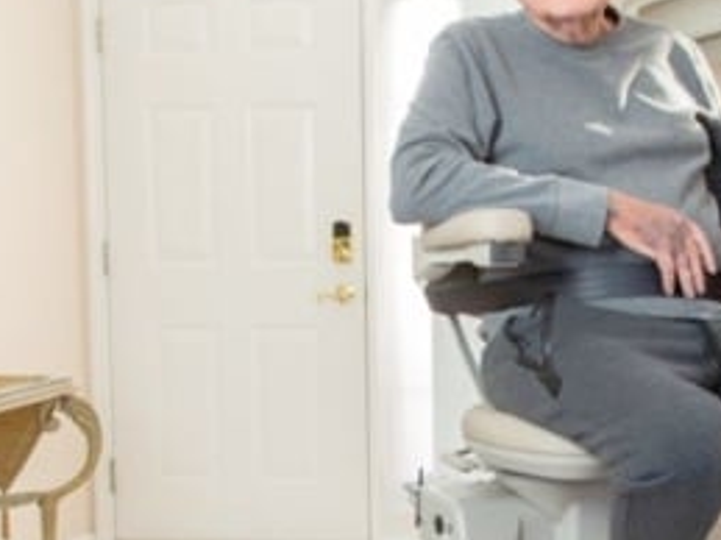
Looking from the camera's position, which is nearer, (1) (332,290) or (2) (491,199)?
(2) (491,199)

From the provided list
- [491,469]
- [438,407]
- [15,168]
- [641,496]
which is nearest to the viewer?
[641,496]

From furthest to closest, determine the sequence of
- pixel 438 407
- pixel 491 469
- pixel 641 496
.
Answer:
pixel 438 407
pixel 491 469
pixel 641 496

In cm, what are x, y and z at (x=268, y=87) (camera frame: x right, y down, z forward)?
(-31, -65, 396)

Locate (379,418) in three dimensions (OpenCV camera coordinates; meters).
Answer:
(0.08, 0.53, 3.88)

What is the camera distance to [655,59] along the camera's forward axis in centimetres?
152

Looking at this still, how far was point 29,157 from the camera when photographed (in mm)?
3879

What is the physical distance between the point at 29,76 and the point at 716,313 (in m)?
3.04

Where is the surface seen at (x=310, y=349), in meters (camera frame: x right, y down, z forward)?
(-0.16, 0.28, 3.94)

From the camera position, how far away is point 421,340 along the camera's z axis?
388 cm

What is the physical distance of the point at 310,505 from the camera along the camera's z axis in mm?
3979

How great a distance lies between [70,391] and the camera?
3123mm

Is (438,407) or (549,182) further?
(438,407)

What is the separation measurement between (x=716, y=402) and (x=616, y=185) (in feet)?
1.23

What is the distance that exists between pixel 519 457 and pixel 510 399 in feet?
0.38

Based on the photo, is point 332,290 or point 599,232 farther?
point 332,290

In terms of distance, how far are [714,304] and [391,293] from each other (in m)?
2.53

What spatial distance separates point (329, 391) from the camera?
3.94 meters

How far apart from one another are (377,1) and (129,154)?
1.06 m

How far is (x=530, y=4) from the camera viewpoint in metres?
1.49

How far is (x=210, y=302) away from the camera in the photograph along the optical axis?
405 cm

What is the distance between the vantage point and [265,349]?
3.99 meters

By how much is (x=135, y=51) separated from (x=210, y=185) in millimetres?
549
